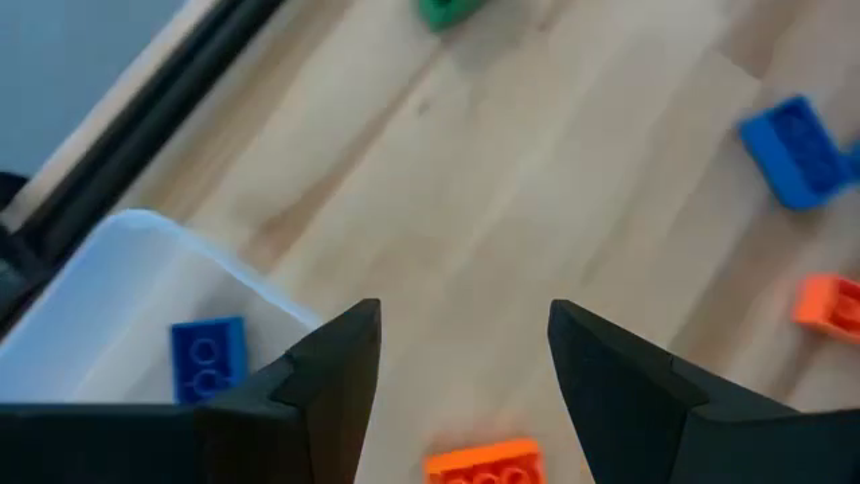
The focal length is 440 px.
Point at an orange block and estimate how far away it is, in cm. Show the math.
Position in the image: (505, 463)
Endpoints: (426, 461), (542, 461)
Apparent size = 542 - 426 = 116 px
Actual size ≈ 6.4 cm
Depth = focal length × actual size / apparent size = 440 × 6.4 / 116 = 24.3 cm
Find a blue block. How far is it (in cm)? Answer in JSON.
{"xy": [207, 342], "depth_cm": 22.3}
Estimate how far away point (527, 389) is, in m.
0.259
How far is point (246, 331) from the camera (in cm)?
24.6
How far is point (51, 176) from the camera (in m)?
0.240
